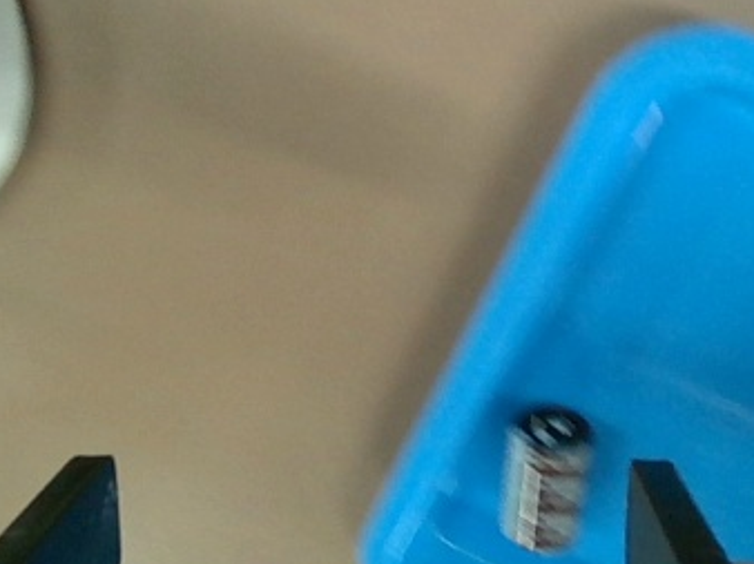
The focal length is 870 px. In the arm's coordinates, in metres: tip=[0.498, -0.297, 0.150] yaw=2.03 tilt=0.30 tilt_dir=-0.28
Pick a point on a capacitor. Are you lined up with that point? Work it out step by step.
Capacitor: at (547, 478)
Spot straight below the gripper: (485, 221)
Gap right in the image: about 0.026 m
Gap up in the image: about -0.087 m
Image right, in the arm's axes = (cos(yaw), sin(yaw)) = (cos(2.03), sin(2.03)) = (-0.443, 0.896)
Image up, in the arm's axes = (-sin(yaw), cos(yaw)) = (-0.896, -0.443)
Move = gap right * image right + gap up * image up = 0.026 * (-0.443, 0.896) + (-0.087) * (-0.896, -0.443) = (0.066, 0.062) m
Goal = tip + move = (0.498, -0.297) + (0.066, 0.062) = (0.564, -0.235) m
Distance to move = sqrt(0.066^2 + 0.062^2) = 0.091 m
Lined up (within 0.02 m)? 0.091 >= 0.02, so no
